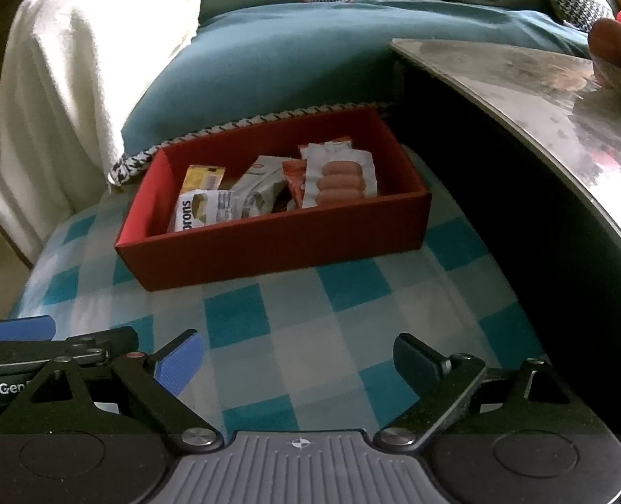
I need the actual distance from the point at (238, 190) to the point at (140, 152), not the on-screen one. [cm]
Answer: roughly 16.2 centimetres
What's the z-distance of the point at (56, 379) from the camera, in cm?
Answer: roughly 6.7 centimetres
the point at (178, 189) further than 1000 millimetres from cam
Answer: no
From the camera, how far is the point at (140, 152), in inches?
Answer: roughly 15.1 inches
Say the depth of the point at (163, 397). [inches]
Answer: roughly 2.7 inches
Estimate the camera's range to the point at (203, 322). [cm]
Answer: roughly 28.7 centimetres
